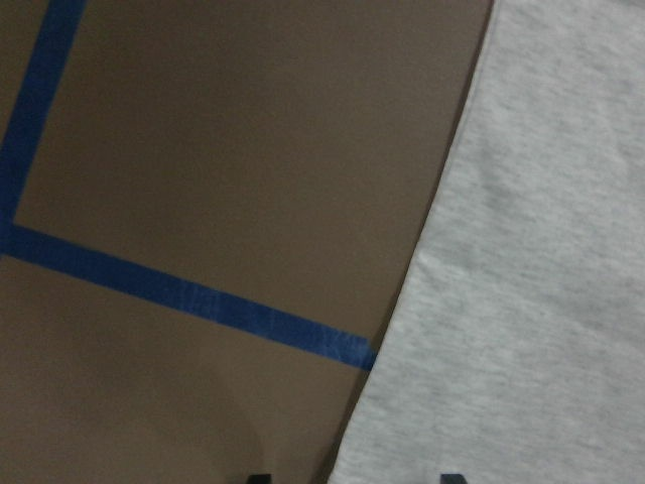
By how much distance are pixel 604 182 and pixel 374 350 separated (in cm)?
9.4

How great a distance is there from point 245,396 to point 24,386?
0.222ft

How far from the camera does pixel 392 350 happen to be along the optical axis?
152 millimetres

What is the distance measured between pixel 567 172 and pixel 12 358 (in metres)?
0.185

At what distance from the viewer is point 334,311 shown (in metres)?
0.150

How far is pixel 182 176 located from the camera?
0.473 ft

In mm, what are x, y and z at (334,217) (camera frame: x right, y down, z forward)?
(4, -9, 149)

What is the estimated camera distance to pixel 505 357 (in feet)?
0.510

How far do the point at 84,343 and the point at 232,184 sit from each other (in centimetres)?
6.7

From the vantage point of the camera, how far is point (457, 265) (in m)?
0.152

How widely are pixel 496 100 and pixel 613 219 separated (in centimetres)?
5.6

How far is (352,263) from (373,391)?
42 mm

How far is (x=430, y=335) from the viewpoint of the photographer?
0.501ft

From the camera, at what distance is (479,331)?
15.4 centimetres

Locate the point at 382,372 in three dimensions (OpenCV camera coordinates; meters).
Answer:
(0.019, 0.042, 0.153)

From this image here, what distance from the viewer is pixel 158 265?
0.145 meters

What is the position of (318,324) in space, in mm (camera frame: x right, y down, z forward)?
(-1, 25, 150)

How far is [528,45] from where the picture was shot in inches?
5.91
